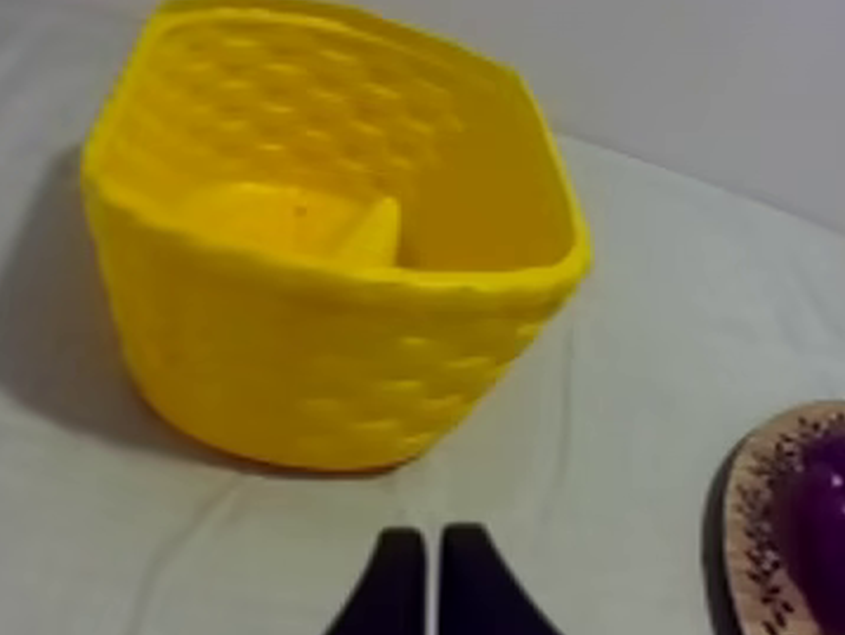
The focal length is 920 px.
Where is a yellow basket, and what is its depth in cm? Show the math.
Pixel: (336, 381)
Edges: (86, 147), (541, 329)
Size in the image = √((541 - 86)² + (329 - 147)²) = 490 px
Physical size ≈ 18.3 cm
Depth = focal length · physical size / size in the image = 920 · 18.3 / 490 = 34.4 cm
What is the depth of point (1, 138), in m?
0.494
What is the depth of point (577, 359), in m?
0.490
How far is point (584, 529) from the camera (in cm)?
39.9
